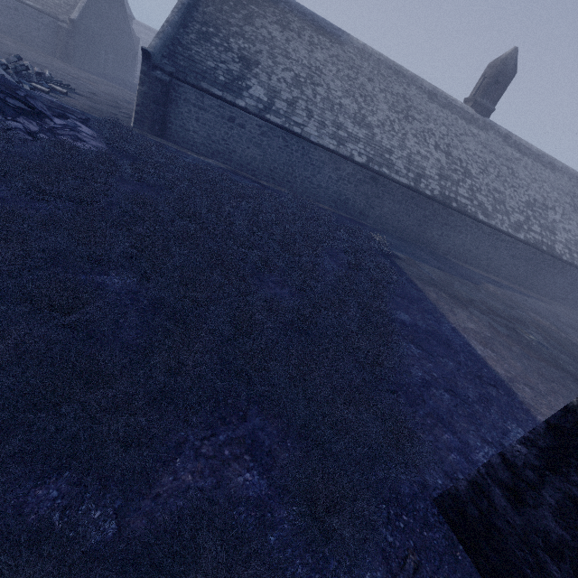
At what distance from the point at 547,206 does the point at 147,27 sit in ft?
273

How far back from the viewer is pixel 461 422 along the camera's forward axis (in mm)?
4922

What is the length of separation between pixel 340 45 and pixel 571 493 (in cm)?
2271

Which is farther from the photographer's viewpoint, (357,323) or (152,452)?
(357,323)

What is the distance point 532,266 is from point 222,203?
74.5 feet

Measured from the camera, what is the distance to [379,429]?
136 inches

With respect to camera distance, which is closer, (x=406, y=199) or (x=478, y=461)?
(x=478, y=461)

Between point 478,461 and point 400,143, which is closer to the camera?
point 478,461

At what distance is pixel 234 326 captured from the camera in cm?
434

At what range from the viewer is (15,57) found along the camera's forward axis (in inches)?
523

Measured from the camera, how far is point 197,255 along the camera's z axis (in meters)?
5.27

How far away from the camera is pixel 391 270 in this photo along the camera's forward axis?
30.9 feet

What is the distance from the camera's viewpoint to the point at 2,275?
347 centimetres

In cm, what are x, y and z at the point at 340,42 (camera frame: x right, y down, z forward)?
(316, -1522, 1788)

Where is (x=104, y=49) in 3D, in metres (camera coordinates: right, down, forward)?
(-18.80, -24.41, 29.42)

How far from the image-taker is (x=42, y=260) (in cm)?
384

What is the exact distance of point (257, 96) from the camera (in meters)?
14.7

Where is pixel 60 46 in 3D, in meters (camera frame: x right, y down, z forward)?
(-19.36, -20.50, 24.44)

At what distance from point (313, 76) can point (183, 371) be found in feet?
60.7

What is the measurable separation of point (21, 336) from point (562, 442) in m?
4.96

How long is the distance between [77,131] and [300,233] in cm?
797

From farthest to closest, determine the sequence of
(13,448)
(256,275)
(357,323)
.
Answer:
(256,275)
(357,323)
(13,448)

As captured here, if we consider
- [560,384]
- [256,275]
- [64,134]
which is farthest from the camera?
[64,134]
